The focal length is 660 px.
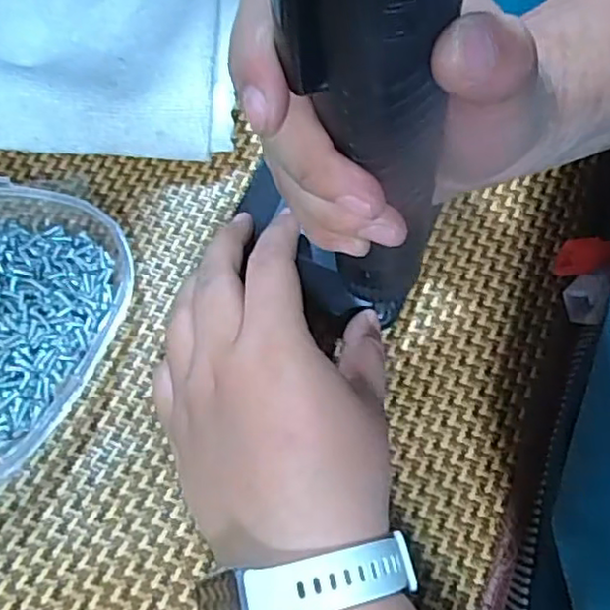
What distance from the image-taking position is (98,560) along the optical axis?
0.889 ft

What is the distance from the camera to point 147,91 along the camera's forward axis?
1.066 ft

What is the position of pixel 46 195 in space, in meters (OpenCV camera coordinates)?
(-0.127, -0.054, 0.325)

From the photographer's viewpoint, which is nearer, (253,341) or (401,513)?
(253,341)

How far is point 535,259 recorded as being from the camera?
324 millimetres

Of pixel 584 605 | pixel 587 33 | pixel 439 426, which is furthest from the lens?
pixel 439 426

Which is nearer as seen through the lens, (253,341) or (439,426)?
(253,341)

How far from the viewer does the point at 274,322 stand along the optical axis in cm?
24.9

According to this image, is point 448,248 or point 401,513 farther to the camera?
point 448,248

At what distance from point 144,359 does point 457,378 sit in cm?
14.3

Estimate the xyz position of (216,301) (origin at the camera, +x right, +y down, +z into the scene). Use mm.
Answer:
(-35, -2, 267)

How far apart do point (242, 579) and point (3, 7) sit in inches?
11.74

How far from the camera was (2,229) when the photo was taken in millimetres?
326

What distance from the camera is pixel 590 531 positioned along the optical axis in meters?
0.207

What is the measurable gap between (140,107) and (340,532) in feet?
0.717

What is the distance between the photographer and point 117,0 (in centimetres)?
34.5

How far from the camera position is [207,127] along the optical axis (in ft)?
1.072

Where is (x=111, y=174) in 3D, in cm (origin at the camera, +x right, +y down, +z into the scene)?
(-10.2, -6.9, 34.5)

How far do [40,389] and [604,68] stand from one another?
0.258m

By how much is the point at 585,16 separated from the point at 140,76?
8.30 inches

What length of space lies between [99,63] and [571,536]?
0.980 feet

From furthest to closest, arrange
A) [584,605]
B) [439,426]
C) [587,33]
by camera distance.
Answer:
[439,426] > [587,33] > [584,605]

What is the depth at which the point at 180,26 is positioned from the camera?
33.7 cm
